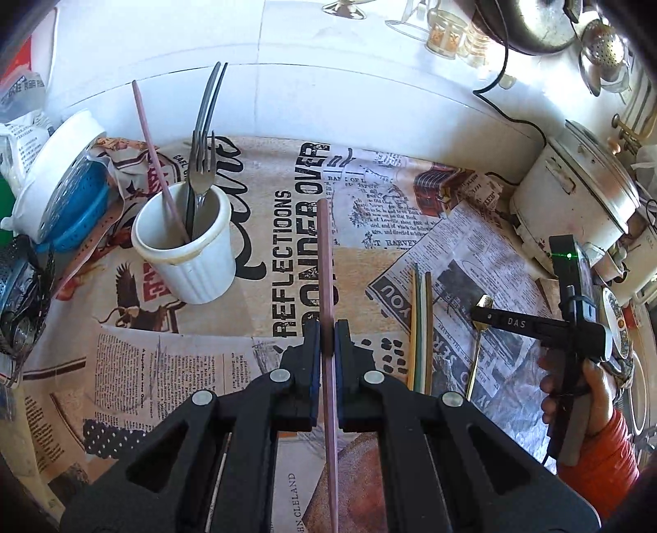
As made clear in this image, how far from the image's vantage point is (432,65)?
257 mm

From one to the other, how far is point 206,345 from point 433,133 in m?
0.44

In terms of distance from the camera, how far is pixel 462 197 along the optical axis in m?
0.44

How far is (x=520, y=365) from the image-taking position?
254 mm

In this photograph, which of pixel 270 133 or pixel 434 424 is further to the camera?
pixel 270 133

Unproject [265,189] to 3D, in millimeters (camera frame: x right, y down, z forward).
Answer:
(-91, -108, 346)

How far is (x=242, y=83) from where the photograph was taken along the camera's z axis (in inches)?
10.23

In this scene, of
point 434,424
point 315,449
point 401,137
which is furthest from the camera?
point 401,137

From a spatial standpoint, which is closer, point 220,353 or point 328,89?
point 220,353

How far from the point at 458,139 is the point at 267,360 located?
45.1cm

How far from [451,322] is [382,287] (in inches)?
3.85

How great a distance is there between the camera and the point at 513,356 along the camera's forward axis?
26.0 cm

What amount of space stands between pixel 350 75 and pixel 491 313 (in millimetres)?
351

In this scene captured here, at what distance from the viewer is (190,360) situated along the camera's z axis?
0.20 meters

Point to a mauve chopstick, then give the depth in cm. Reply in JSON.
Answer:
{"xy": [325, 263], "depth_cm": 13.7}

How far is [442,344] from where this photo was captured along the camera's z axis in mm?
255

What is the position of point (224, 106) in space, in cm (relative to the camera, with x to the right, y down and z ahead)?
(-14.7, -22.2, 28.2)

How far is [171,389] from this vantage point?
180 millimetres
